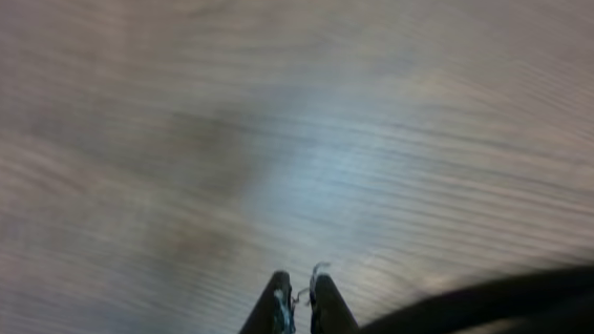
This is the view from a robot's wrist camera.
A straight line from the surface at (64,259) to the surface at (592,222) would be 0.331 metres long.
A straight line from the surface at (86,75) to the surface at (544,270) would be 0.306 metres long.
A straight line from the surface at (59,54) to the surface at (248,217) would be 0.134 metres long.
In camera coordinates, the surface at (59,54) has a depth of 0.186 metres.
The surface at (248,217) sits 0.195 metres from the camera.
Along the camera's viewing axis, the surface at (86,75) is 0.187 metres out.
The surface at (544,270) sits 0.221 metres from the camera.
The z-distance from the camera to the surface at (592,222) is 0.228 metres.
